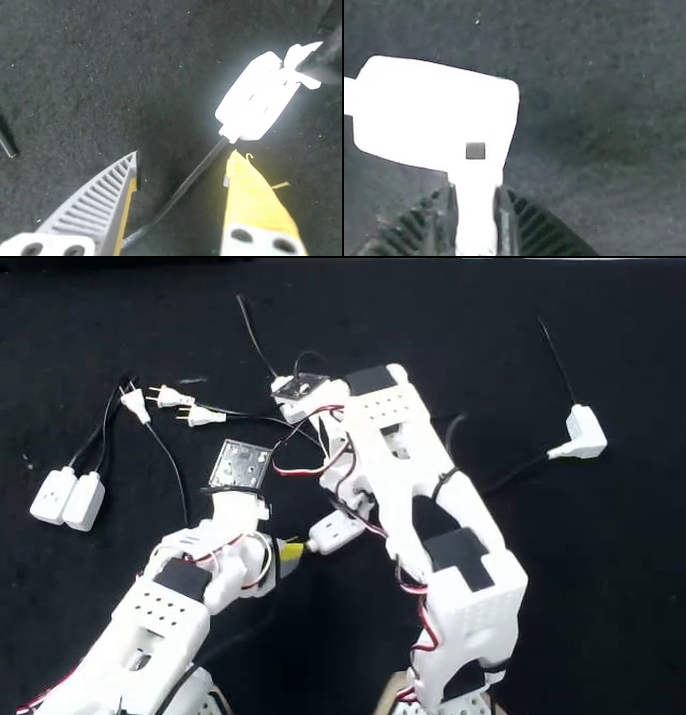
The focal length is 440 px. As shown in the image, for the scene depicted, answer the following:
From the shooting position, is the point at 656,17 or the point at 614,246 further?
the point at 614,246

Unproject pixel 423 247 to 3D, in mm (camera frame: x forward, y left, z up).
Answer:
(96, 20, -26)

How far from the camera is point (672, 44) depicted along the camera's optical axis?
130 millimetres

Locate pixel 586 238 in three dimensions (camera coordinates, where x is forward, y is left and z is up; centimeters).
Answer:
(17.7, -2.9, -4.4)

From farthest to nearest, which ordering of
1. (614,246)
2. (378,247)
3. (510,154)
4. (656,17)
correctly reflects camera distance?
(614,246), (510,154), (656,17), (378,247)

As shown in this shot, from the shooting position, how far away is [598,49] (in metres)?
0.133

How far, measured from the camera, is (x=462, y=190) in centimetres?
11.8

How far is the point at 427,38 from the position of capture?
0.136 m

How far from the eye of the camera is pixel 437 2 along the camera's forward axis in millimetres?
130

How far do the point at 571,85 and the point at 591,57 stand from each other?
0.011 meters

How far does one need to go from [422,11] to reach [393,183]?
0.237ft

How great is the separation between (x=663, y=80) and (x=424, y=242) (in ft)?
0.281

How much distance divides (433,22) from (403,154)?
4.4 centimetres

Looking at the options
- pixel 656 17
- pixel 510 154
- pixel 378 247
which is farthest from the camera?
pixel 510 154

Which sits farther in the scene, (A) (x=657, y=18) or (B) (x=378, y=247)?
(A) (x=657, y=18)

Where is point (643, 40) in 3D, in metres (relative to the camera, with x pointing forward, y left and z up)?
(0.130, -0.037, 0.025)

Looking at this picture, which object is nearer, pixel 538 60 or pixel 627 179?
pixel 538 60

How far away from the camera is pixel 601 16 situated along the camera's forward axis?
127 mm

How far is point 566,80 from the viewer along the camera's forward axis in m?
0.139

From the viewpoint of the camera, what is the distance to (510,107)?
13.9 cm

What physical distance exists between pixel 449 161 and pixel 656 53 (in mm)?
71

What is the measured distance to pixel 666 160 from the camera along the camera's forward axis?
15.2 cm

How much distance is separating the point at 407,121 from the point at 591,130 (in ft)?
0.198
